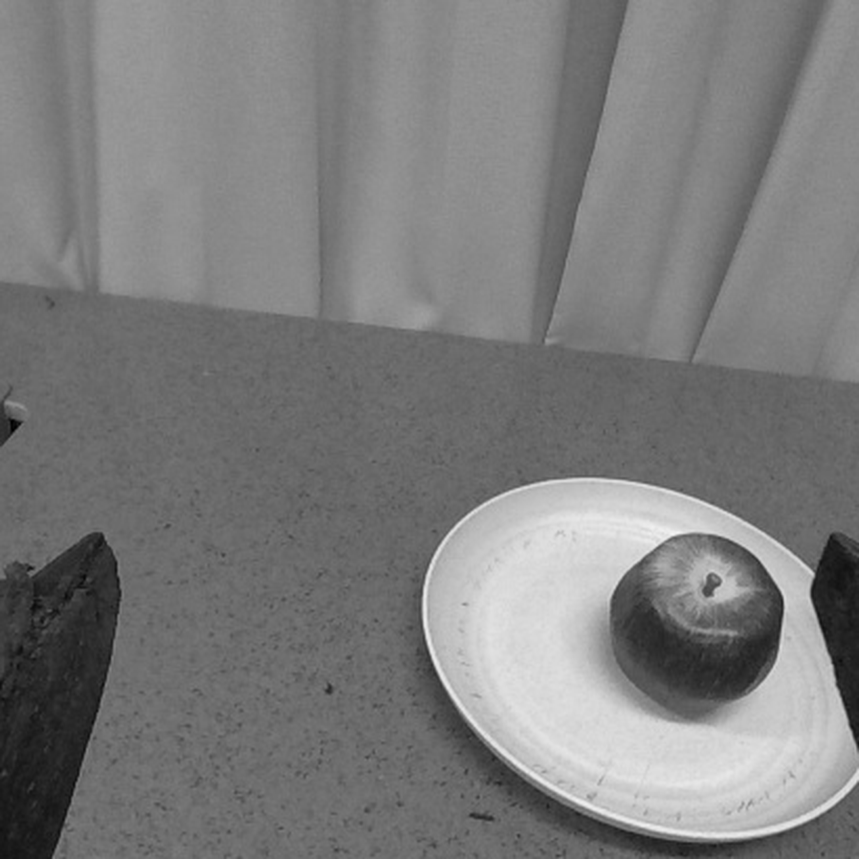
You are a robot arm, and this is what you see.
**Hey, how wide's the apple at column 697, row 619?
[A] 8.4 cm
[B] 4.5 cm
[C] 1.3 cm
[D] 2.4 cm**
A

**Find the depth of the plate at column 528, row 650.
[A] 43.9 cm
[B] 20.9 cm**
A

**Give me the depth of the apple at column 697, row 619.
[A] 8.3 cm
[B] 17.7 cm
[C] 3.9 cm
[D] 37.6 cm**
D

